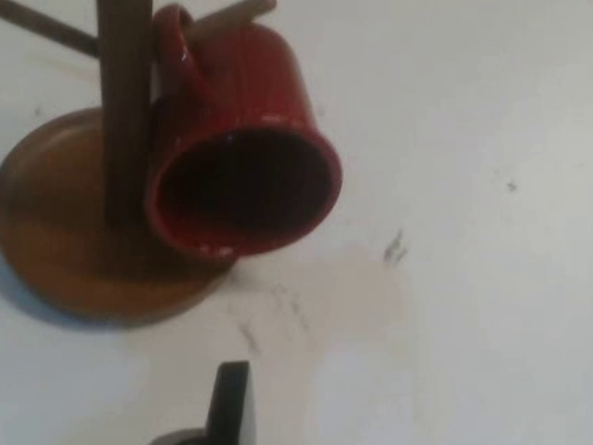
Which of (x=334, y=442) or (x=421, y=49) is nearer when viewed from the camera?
(x=334, y=442)

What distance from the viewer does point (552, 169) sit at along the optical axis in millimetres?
577

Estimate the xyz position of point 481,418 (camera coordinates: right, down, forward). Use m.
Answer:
(0.102, 0.108, 0.458)

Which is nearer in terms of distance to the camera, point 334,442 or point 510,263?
point 334,442

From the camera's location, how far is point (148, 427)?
0.42 meters

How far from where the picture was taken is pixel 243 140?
0.50m

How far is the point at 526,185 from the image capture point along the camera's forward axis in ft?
1.85

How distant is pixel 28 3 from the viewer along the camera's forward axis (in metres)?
0.58

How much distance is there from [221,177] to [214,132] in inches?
4.50

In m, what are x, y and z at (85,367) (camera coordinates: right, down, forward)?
(-0.110, 0.076, 0.432)

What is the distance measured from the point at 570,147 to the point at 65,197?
0.35 metres

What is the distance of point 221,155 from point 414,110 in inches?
6.37

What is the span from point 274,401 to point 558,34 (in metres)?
0.40

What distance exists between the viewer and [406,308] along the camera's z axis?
19.29 inches

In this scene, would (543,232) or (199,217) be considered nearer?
(199,217)

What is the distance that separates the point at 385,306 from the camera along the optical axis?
48.8 centimetres

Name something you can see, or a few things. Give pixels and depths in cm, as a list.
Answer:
- mug tree (123,75): 37.7 cm

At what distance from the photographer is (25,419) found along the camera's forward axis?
0.41 metres
